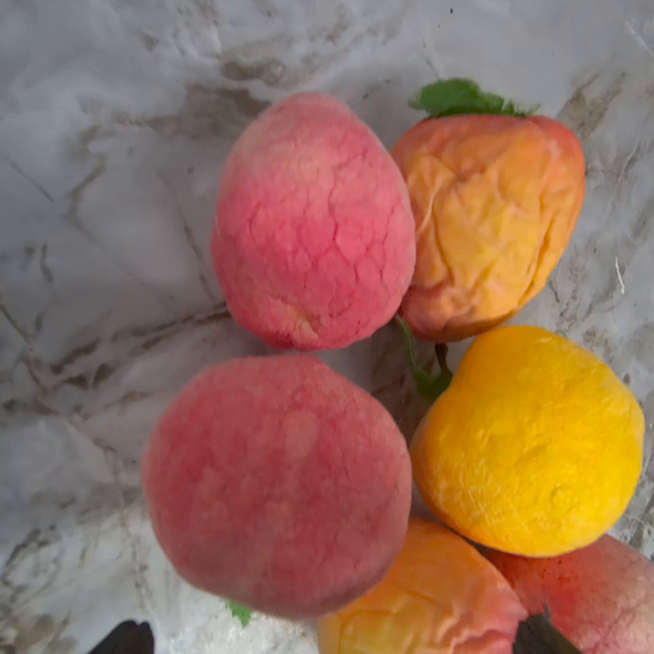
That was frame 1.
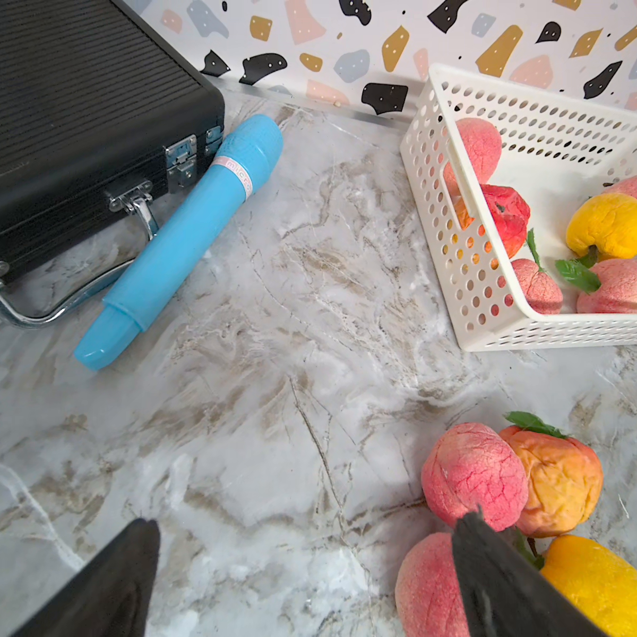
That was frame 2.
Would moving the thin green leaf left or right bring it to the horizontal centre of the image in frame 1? left
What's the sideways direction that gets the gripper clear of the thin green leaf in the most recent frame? left
